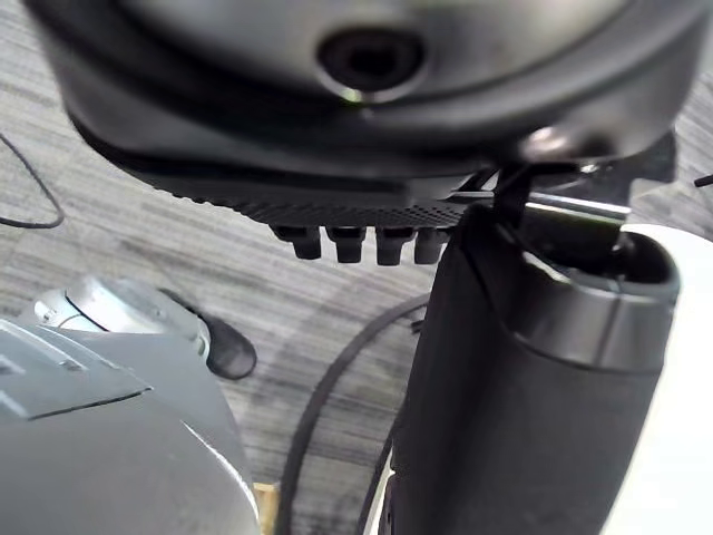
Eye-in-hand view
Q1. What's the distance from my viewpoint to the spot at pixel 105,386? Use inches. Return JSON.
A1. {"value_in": 5.4}

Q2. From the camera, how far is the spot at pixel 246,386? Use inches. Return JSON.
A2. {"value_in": 21.7}

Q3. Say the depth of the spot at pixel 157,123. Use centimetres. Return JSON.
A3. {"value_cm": 5.1}

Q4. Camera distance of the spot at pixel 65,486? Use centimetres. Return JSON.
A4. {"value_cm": 8.2}

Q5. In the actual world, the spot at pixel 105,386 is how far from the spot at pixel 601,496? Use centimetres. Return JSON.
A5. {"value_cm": 16.9}

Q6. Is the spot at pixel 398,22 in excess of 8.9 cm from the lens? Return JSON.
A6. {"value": false}

